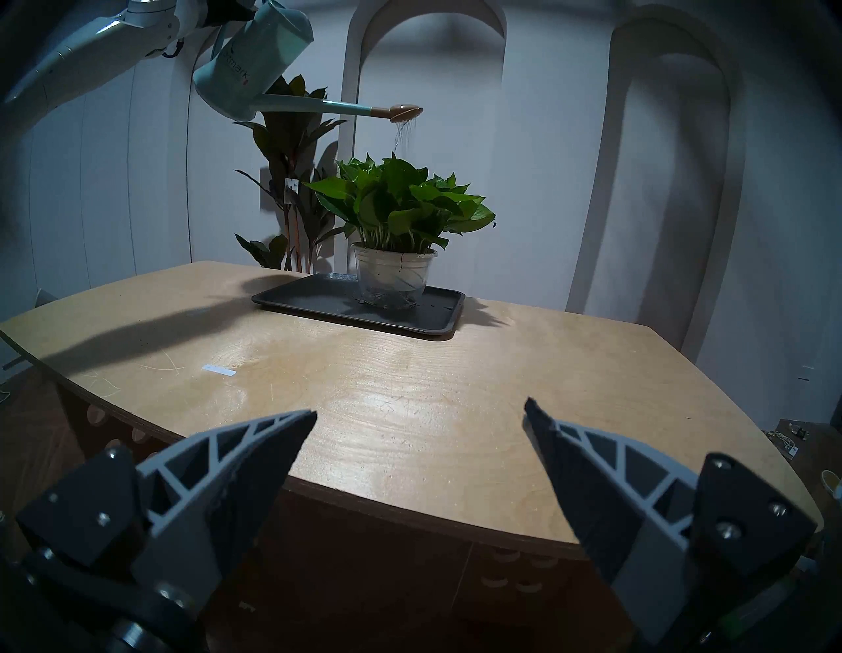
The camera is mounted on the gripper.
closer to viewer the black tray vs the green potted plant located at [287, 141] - the black tray
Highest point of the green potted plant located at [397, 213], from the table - 25 cm
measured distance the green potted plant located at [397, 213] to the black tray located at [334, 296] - 23 cm
